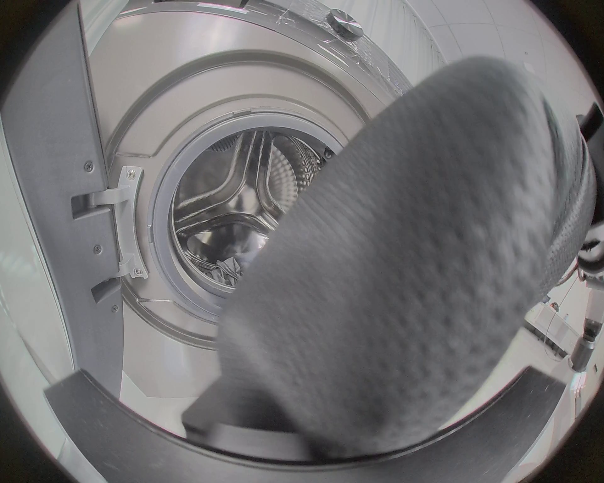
(1) Depth estimate for pixel (196, 343), please. A rough figure will do.
Solution: About 9 inches from the camera.
(2) I want to know how far pixel (243, 96) is from the camera. A rough figure will do.
Solution: About 5 inches from the camera.
(3) distance from camera to pixel (342, 124)? A rough figure will do.
Solution: About 8 inches from the camera.
(4) How far back from the lens is pixel (243, 173)? A rough figure will do.
Solution: That's 17 inches.
(5) Taking 37 inches as the threshold, is pixel (240, 181) beyond it from the camera? (Y/N)
Solution: N
(6) Could you work out the distance between pixel (342, 124) and pixel (198, 373)? A rough figure will do.
Solution: About 21 inches apart.
(7) Work out how far pixel (198, 373) is from the camera's viewpoint. A rough figure will do.
Solution: Approximately 10 inches.
